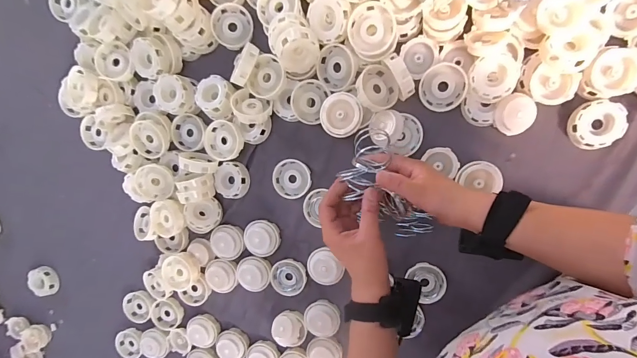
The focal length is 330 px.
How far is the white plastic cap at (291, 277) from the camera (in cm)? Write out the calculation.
Opposite edges: (288, 258), (288, 296)
True size ≈ 6.5 cm
Size in the image = 296 - 258 = 38 px
Depth = focal length · true size / size in the image = 330 · 6.5 / 38 = 56.4 cm
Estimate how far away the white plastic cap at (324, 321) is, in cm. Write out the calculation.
Opposite edges: (322, 299), (322, 337)
True size ≈ 6.4 cm
Size in the image = 337 - 299 = 38 px
Depth = focal length · true size / size in the image = 330 · 6.4 / 38 = 55.6 cm
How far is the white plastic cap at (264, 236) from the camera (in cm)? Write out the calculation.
Opposite edges: (262, 219), (262, 257)
True size ≈ 6.4 cm
Size in the image = 257 - 219 = 38 px
Depth = focal length · true size / size in the image = 330 · 6.4 / 38 = 55.6 cm
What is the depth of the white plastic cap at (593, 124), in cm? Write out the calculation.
Opposite edges: (566, 125), (628, 125)
True size ≈ 8.0 cm
Size in the image = 628 - 566 = 62 px
Depth = focal length · true size / size in the image = 330 · 8.0 / 62 = 42.6 cm
